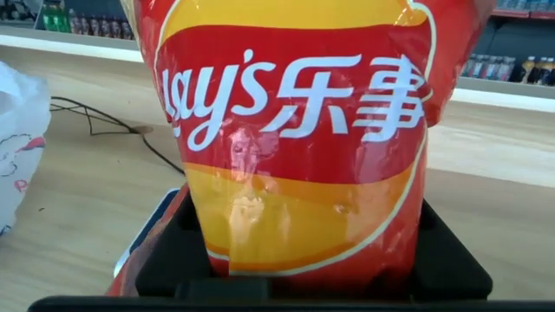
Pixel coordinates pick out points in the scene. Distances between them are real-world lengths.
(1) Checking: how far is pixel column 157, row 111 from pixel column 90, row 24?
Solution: 1689mm.
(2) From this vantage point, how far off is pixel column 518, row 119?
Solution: 396mm.
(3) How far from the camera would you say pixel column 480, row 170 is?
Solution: 445mm.
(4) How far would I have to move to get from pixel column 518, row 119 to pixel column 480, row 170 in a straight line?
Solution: 91mm.
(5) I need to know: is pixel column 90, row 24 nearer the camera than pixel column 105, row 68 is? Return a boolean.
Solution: False
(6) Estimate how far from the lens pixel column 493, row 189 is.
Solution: 425mm.
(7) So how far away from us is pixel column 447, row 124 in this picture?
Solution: 420mm.
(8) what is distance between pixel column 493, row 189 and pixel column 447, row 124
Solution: 123mm.
